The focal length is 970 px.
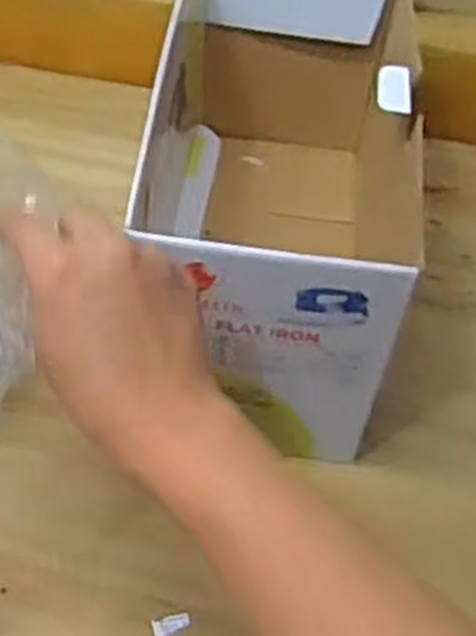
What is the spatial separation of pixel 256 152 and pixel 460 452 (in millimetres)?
263

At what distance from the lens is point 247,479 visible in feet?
1.057

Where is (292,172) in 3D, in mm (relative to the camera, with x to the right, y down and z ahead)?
(35, -95, 663)

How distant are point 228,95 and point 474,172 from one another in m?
0.175

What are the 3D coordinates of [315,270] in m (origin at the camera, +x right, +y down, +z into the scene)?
(0.032, -0.020, 0.418)

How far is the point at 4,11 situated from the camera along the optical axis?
2.347ft

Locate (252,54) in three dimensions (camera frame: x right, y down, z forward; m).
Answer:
(0.008, -0.168, 0.645)

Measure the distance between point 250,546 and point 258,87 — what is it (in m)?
0.413

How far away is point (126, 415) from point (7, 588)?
0.139m

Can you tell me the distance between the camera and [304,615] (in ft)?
0.972

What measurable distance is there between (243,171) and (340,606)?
41.4cm

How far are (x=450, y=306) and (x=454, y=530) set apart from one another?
16.6cm

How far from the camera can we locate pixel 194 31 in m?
0.632

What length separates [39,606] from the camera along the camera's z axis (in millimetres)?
421

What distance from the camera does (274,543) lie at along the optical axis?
0.309 meters

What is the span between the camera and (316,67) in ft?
2.127

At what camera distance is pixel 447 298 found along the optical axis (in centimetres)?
59.4

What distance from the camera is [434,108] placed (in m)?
0.728
